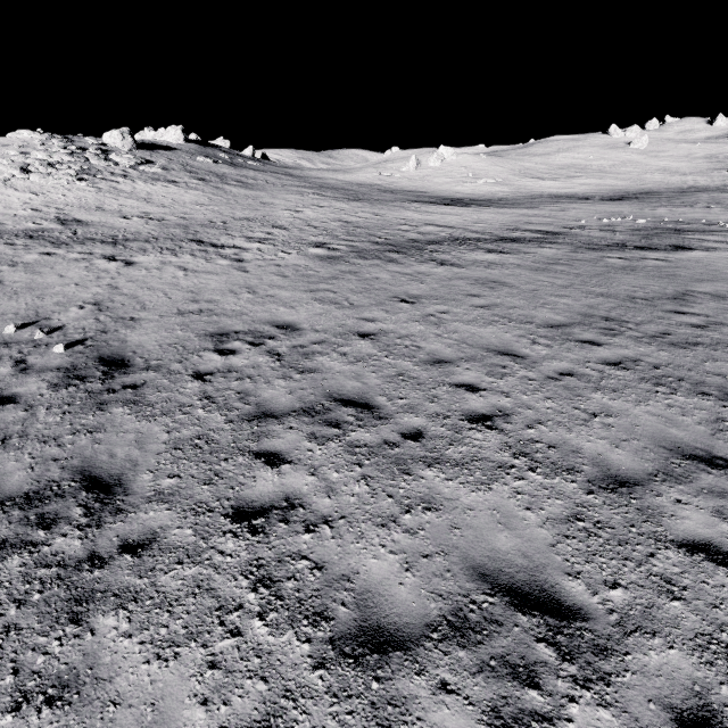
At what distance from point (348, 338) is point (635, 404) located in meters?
6.32

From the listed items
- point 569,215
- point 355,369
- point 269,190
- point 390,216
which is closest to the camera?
point 355,369

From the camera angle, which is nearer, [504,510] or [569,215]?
[504,510]

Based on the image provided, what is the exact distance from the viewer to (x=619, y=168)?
214 feet

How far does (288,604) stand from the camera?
3877 mm

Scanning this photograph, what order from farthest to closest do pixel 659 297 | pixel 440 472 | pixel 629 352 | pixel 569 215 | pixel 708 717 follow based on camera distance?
pixel 569 215 → pixel 659 297 → pixel 629 352 → pixel 440 472 → pixel 708 717

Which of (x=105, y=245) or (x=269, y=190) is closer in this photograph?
(x=105, y=245)

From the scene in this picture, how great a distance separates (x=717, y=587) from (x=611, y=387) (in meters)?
4.15

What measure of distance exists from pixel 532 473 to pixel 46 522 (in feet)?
22.1

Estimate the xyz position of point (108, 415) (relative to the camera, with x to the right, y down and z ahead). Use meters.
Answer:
(-4.72, 0.96, 6.73)

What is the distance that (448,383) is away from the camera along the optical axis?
761 cm

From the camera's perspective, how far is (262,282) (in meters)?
13.8

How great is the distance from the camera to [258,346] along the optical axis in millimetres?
9180

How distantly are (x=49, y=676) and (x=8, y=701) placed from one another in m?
0.29

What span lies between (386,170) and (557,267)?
55.4 metres

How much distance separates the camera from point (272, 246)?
18.8 meters

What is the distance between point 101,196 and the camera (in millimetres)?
27766

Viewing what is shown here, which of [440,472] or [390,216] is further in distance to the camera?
[390,216]

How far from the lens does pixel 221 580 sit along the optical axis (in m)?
4.10

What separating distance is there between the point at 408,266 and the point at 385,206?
18878 millimetres

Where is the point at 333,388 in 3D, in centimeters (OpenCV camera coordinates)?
(-62, 50, 749)

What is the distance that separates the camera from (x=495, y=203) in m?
39.6

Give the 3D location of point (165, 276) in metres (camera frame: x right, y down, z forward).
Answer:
(-7.83, -3.43, 14.36)
